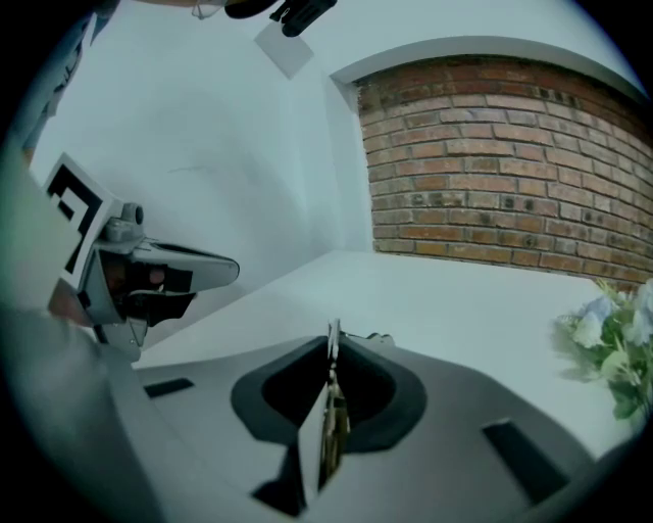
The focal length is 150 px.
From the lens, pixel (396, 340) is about 6.6in away.
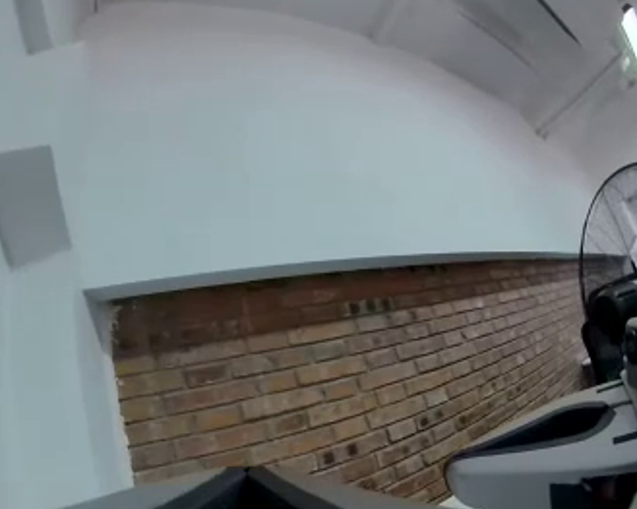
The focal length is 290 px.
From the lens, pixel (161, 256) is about 23.7in away.
